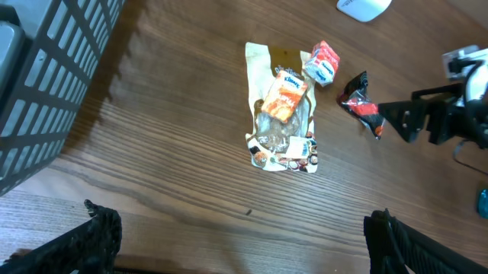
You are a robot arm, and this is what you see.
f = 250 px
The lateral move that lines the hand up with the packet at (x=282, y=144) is 7 centimeters right.
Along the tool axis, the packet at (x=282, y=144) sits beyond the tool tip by 31 centimeters.
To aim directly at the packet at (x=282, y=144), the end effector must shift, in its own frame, down.
